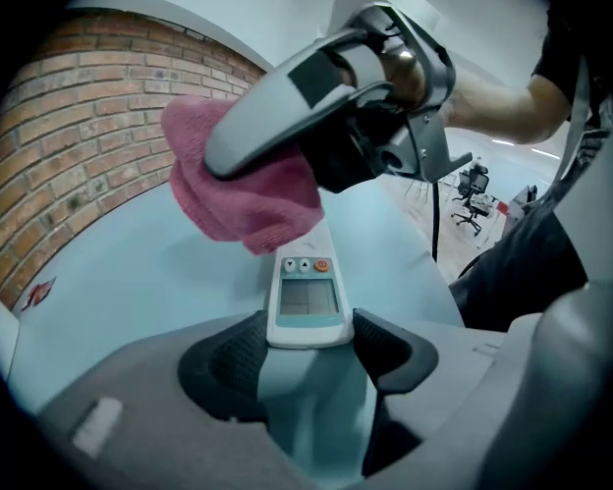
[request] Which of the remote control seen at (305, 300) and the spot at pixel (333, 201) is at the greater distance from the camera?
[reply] spot at pixel (333, 201)
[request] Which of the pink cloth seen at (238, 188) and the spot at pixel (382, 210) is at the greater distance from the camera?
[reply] spot at pixel (382, 210)
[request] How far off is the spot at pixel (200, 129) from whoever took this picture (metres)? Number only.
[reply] 0.070
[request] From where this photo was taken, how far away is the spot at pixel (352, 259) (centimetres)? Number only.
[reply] 16.2
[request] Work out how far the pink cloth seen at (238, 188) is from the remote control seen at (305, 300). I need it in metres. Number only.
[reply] 0.079
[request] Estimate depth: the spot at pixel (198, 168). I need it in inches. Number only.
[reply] 3.1
